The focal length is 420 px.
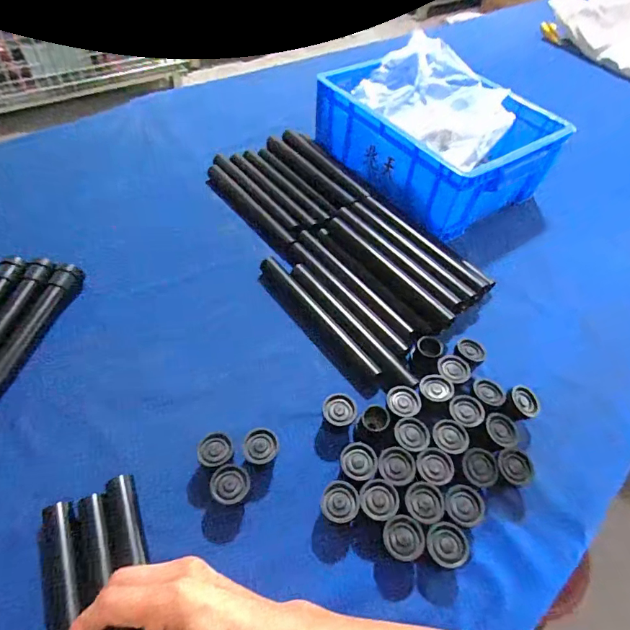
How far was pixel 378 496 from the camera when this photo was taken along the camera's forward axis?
1.273 ft

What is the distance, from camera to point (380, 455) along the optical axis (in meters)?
0.409

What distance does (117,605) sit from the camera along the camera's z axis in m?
0.264

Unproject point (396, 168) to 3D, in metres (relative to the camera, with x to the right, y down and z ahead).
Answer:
(0.124, -0.225, 0.649)

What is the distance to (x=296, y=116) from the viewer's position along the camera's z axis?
2.944 feet

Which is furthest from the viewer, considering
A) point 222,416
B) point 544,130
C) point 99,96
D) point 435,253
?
point 99,96

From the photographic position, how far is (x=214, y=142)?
88.4 centimetres

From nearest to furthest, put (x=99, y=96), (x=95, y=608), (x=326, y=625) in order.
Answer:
(x=95, y=608) < (x=326, y=625) < (x=99, y=96)

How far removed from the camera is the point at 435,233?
638mm

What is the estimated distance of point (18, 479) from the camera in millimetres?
431

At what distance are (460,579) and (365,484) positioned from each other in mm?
118

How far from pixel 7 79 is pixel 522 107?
199.9cm

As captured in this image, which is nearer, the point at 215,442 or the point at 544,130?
the point at 215,442

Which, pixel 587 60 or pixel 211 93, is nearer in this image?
pixel 211 93

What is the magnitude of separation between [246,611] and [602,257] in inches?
53.30

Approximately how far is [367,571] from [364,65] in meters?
0.759

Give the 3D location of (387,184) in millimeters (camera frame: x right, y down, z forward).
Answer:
(117, -211, 684)

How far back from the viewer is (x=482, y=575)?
38.2cm

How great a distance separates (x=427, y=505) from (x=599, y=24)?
129.5cm

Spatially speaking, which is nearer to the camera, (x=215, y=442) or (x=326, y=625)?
(x=326, y=625)

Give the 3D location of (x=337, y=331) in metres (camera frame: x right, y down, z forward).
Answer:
(0.028, 0.021, 0.517)

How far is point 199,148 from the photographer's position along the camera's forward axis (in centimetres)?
88.1

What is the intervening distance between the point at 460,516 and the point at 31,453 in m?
0.433
